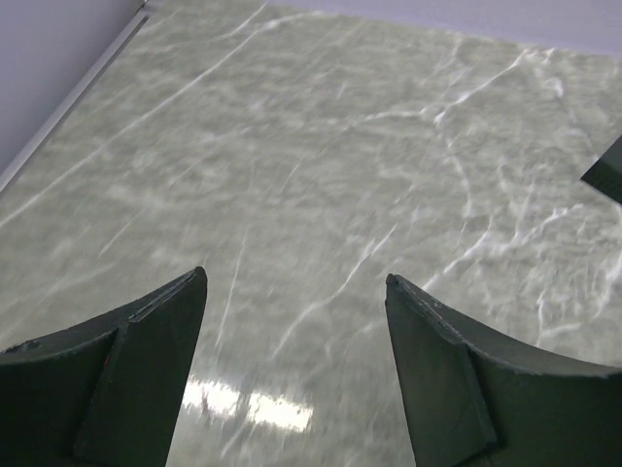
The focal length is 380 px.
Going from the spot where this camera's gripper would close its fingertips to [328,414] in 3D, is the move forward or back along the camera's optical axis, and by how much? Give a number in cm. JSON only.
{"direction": "forward", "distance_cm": 6.4}

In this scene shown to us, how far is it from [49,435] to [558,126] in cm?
42.1

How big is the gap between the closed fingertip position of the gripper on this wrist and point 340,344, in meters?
0.101

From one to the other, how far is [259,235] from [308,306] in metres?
0.064

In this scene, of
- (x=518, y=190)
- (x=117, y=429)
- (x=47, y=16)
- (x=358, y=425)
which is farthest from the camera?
(x=47, y=16)

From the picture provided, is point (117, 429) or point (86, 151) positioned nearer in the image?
point (117, 429)

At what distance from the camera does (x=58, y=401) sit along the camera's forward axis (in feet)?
0.209

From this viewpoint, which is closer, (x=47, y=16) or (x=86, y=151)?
(x=86, y=151)

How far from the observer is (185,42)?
396 millimetres

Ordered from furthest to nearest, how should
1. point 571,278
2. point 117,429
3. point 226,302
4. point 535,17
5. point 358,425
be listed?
point 535,17, point 571,278, point 226,302, point 358,425, point 117,429

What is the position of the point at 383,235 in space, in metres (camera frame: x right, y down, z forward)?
(0.054, 0.000, 0.279)

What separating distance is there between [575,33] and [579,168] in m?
0.195

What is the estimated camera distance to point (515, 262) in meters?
0.271

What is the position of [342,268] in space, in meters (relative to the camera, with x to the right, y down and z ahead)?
(0.023, 0.022, 0.263)

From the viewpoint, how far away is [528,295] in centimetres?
25.8

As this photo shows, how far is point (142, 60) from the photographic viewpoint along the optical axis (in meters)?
0.376

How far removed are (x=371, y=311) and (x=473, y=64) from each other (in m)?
0.305

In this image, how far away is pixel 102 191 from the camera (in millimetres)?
289

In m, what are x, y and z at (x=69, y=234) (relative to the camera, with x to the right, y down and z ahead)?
(-0.170, -0.001, 0.267)

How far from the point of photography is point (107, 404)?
0.260ft

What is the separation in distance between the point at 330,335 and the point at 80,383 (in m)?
0.180

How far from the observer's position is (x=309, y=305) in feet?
0.811

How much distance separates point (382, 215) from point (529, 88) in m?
0.233

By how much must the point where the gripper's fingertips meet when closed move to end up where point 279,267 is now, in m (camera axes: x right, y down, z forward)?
(-0.015, 0.004, 0.112)

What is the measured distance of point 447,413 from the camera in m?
0.083

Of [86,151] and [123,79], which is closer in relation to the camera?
[86,151]

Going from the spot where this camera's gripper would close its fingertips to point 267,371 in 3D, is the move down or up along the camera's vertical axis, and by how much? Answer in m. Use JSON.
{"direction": "down", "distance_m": 0.062}
